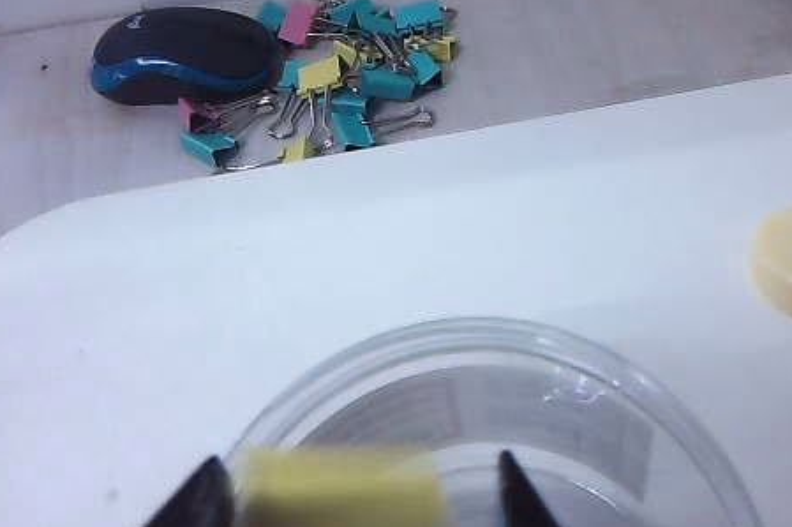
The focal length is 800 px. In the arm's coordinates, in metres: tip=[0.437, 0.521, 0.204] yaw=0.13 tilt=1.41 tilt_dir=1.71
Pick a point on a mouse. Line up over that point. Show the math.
Mouse: at (186, 55)
Spot straight below the gripper: below the image
Gap right in the image: about -0.136 m
Gap up in the image: about 0.292 m
Image right, in the arm's axes = (cos(yaw), sin(yaw)) = (cos(0.13), sin(0.13)) = (0.992, 0.130)
Image up, in the arm's axes = (-sin(yaw), cos(yaw)) = (-0.130, 0.992)
Move = gap right * image right + gap up * image up = -0.136 * (0.992, 0.130) + 0.292 * (-0.130, 0.992) = (-0.173, 0.272) m
New position = tip + move = (0.437, 0.521) + (-0.173, 0.272) = (0.264, 0.793) m
Distance to move = sqrt((-0.173)^2 + 0.272^2) = 0.322 m
Already lined up (within 0.02 m)? 0.322 >= 0.02, so no
